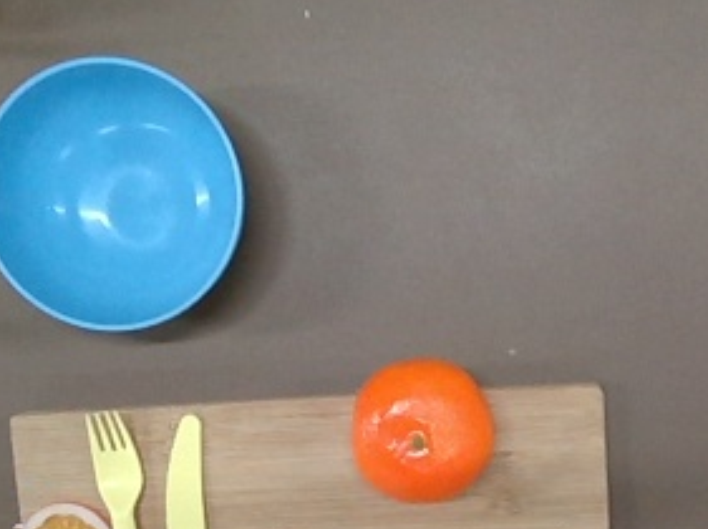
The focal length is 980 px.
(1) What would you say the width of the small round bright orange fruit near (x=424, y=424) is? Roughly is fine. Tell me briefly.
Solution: About 7 cm, judging by the image.
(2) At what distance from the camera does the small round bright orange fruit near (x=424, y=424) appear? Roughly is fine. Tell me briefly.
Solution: Estimated at 48 cm.
